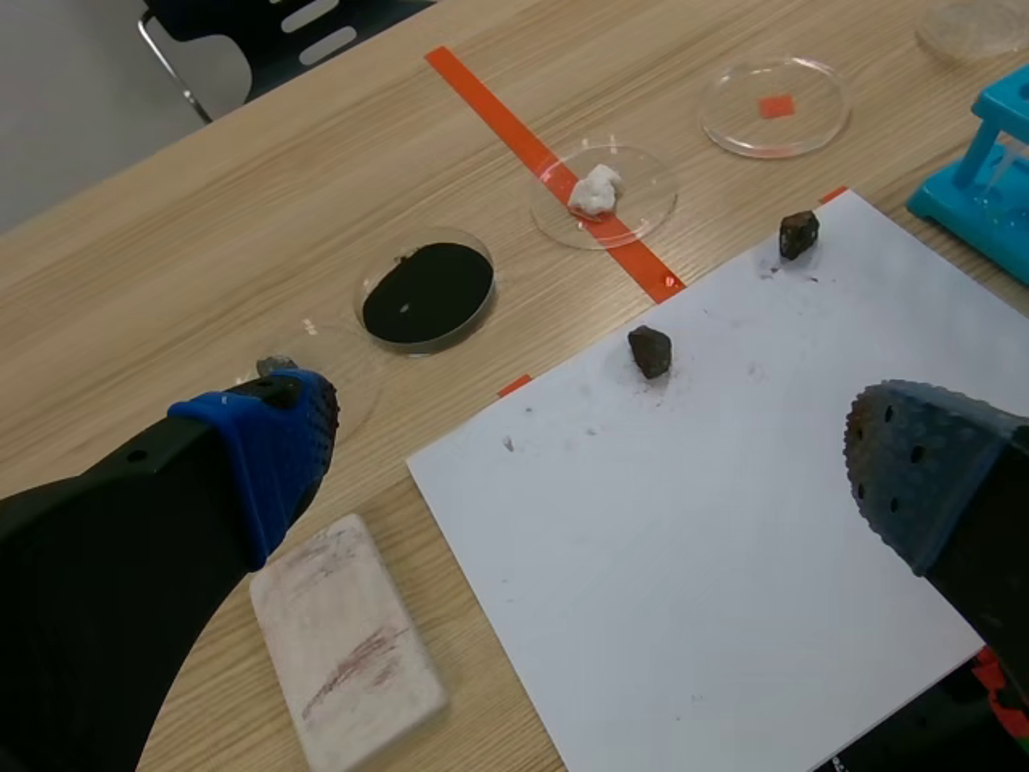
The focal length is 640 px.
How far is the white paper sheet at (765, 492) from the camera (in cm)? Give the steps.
True size ≈ 21.2 cm
Edges: (653, 311), (897, 706)
Apparent size = √((897 − 653)² + (706 − 311)²) = 464 px
Depth = focal length × true size / apparent size = 640 × 21.2 / 464 = 29.2 cm
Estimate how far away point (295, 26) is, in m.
1.07
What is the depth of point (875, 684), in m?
0.25
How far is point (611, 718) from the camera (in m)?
0.26
